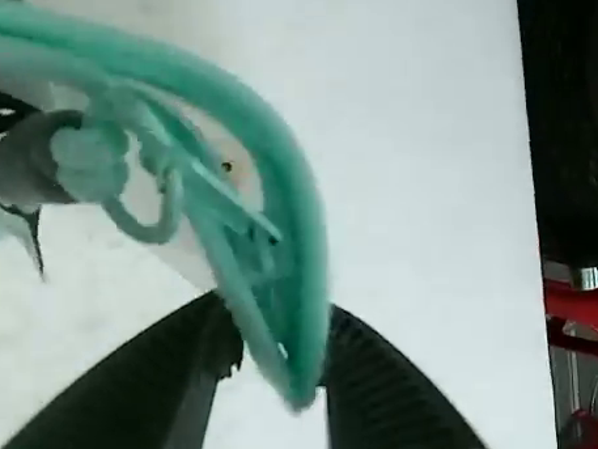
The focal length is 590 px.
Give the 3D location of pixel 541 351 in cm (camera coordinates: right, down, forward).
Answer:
(20.1, 10.6, 50.5)

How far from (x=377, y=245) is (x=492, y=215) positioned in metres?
0.11

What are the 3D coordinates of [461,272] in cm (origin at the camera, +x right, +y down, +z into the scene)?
(11.7, 3.5, 43.2)

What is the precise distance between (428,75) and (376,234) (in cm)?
10.9

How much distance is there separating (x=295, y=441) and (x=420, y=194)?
0.586ft

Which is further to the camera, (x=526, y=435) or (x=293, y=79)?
(x=526, y=435)

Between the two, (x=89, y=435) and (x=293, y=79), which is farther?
(x=293, y=79)

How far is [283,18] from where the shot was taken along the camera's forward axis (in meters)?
0.32

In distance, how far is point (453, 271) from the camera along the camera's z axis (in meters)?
0.43

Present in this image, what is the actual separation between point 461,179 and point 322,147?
0.400 feet

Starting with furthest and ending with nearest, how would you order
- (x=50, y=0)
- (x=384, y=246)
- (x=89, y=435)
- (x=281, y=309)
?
1. (x=384, y=246)
2. (x=50, y=0)
3. (x=281, y=309)
4. (x=89, y=435)

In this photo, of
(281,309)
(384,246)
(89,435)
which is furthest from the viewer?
(384,246)

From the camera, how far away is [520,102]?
439 mm

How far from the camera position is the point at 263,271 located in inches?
4.76

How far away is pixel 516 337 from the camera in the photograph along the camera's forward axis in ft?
1.58

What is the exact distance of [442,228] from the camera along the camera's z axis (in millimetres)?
415

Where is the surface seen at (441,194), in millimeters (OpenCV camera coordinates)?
(98, -21, 409)

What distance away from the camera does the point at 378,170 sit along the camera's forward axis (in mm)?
374

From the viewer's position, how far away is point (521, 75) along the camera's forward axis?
1.435 feet

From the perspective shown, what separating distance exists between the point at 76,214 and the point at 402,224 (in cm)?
20.9

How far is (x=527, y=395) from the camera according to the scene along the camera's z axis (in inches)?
19.87

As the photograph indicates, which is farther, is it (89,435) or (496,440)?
(496,440)

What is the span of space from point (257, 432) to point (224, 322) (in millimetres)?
258
